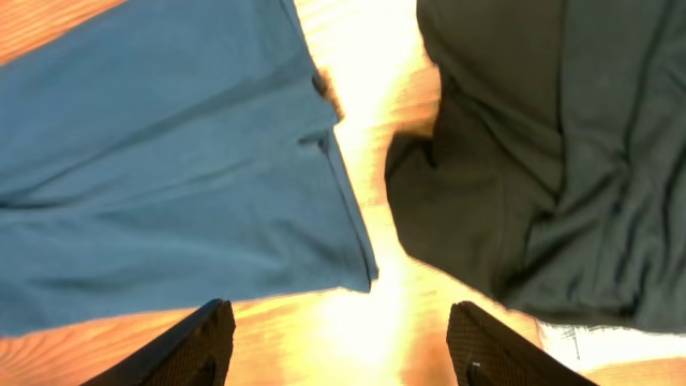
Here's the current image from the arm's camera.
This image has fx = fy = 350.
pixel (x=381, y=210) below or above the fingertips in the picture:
Above.
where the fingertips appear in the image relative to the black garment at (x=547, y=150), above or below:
Below.
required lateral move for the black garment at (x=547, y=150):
Right.
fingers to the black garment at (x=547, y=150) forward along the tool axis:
178mm.
